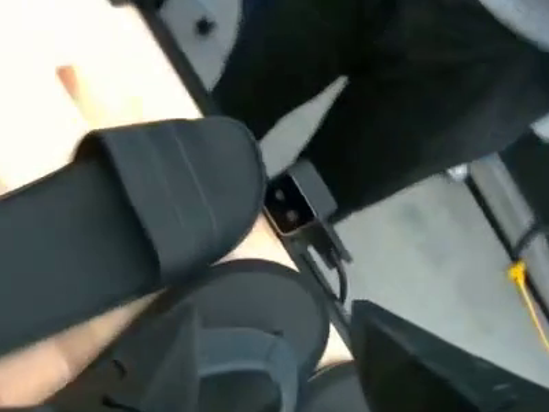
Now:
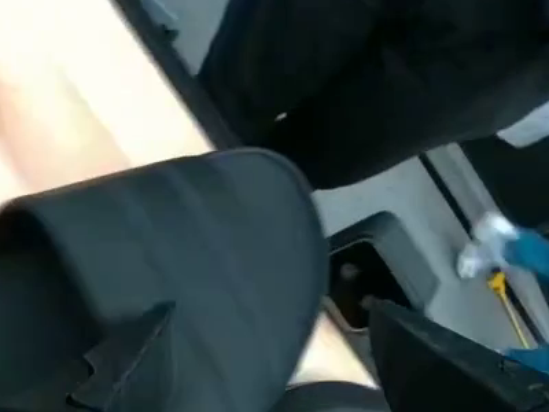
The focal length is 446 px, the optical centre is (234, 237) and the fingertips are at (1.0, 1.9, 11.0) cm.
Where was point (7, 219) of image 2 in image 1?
[87, 142]
